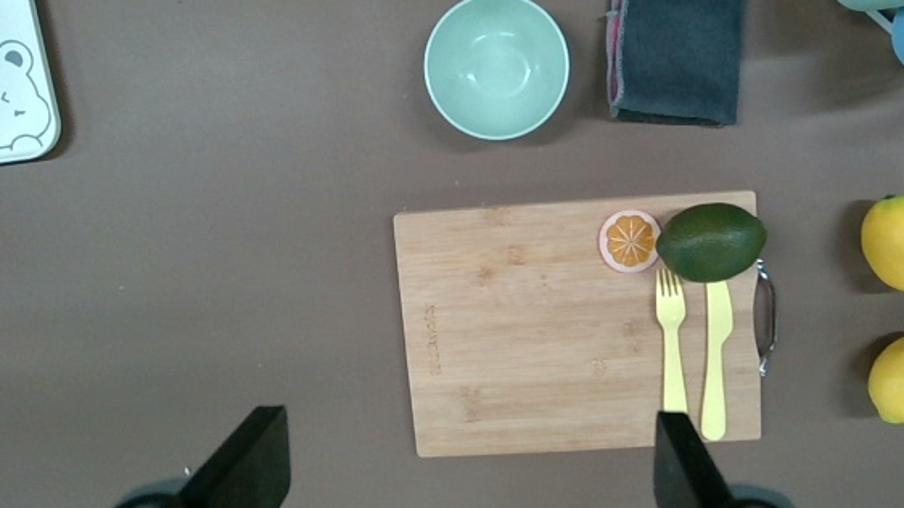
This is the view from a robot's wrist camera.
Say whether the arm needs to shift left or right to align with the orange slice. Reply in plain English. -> For the orange slice, it's right.
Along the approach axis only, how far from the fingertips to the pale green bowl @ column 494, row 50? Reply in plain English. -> Around 40.6 cm forward.
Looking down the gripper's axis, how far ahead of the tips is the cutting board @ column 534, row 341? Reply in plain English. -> The cutting board is 40.6 cm ahead.
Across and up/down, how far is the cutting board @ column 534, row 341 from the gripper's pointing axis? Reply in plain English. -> The alignment correction needed for the cutting board @ column 534, row 341 in the gripper's own frame is 3.0 cm right and 12.1 cm down.
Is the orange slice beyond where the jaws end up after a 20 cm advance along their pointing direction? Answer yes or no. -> yes
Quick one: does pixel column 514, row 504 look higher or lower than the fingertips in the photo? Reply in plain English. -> Pixel column 514, row 504 is lower in the photo.
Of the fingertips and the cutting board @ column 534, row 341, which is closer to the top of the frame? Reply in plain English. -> The cutting board @ column 534, row 341 is closer to the top edge than the fingertips.
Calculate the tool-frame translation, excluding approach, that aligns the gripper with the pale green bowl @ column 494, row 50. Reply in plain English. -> It's 0.7 cm left and 14.5 cm up in the gripper's frame.
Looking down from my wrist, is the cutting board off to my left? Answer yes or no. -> no
